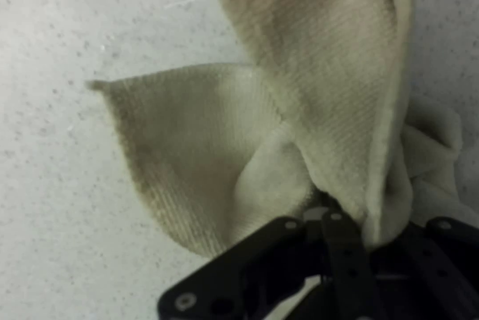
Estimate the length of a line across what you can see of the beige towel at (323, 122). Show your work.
Physical span ~ 16.0 cm
Opposite edges: (119, 133), (455, 115)
Apparent span = sqrt((455 - 119)**2 + (133 - 115)**2) = 336 px
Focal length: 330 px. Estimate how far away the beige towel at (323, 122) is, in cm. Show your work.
Distance from the camera = focal length * physical span / apparent span = 330 * 16.0 / 336 = 15.7 cm
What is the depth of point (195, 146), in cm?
16.1
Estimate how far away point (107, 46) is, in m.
0.15
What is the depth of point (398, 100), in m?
0.13
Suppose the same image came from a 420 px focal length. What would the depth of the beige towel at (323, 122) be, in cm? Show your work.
Distance from the camera = focal length * physical span / apparent span = 420 * 16.0 / 336 = 20.0 cm
